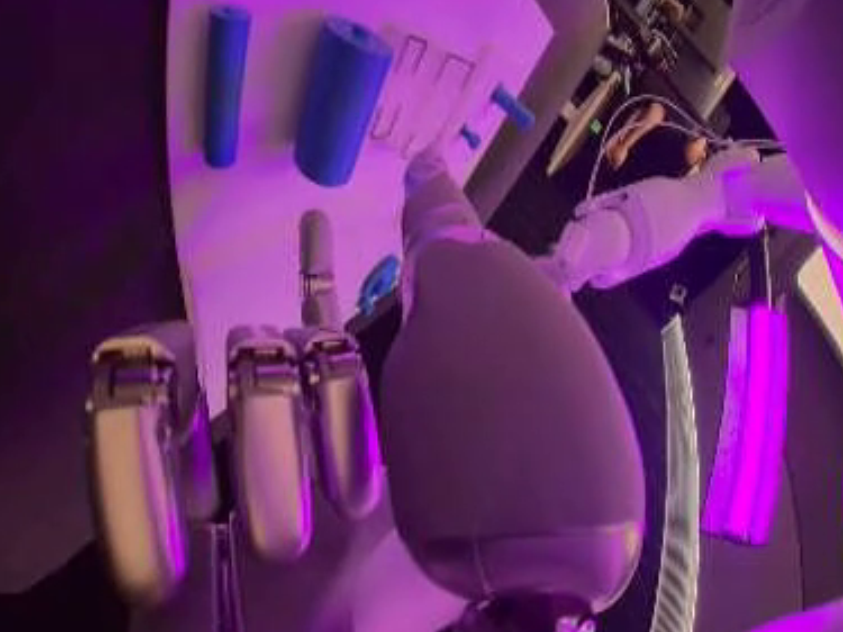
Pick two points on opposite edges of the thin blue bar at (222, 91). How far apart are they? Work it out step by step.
Physical size ~ 4.8 cm
Edges: (215, 167), (231, 8)
Size in pixels = sqrt((231 - 215)**2 + (167 - 8)**2) = 160 px
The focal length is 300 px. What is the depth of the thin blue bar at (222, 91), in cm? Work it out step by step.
Depth = focal length * physical size / size in pixels = 300 * 4.8 / 160 = 9.0 cm
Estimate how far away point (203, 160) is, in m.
0.11
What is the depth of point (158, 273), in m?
0.13
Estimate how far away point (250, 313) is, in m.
0.22
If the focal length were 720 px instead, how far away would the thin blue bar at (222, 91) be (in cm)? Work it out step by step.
Depth = focal length * physical size / size in pixels = 720 * 4.8 / 160 = 21.6 cm
